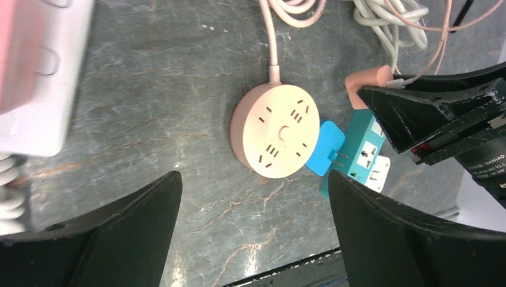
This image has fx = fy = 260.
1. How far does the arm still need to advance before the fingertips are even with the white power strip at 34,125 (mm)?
33 millimetres
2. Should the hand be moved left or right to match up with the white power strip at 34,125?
Left
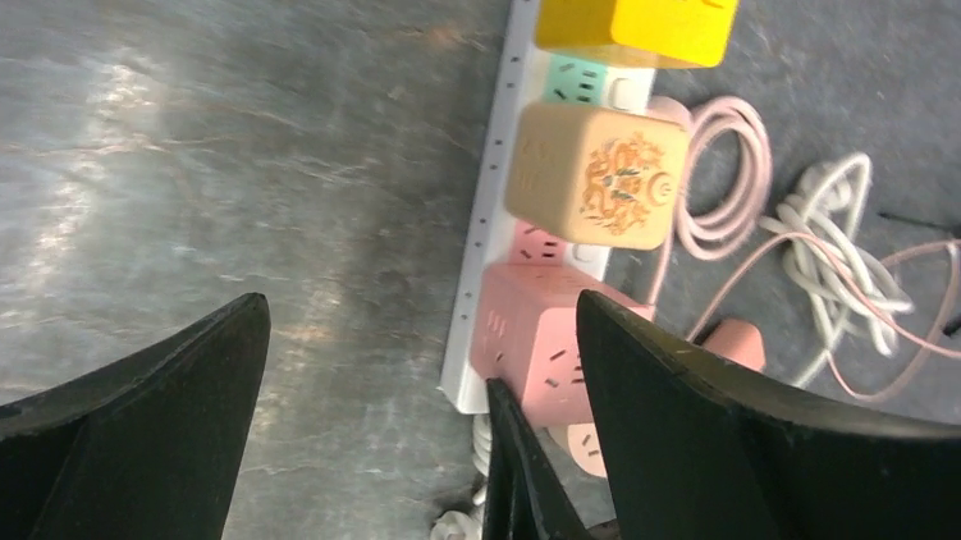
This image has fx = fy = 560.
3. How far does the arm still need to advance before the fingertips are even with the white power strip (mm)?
151 millimetres
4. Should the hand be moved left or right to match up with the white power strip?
Right
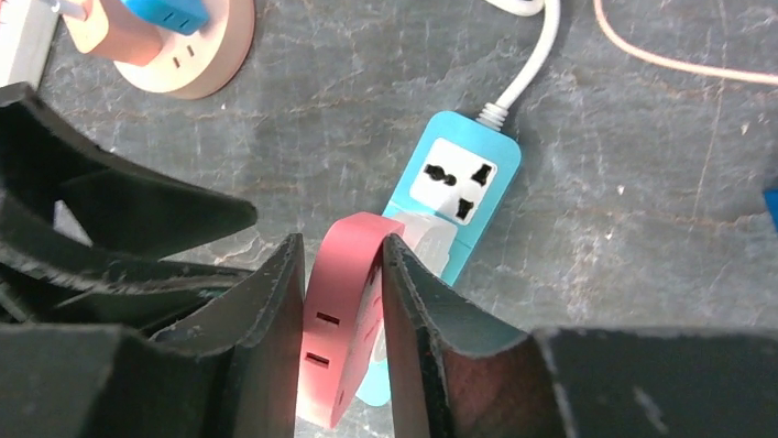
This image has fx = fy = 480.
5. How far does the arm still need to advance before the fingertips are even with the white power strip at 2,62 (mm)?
218 millimetres
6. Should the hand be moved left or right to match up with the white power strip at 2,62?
Left
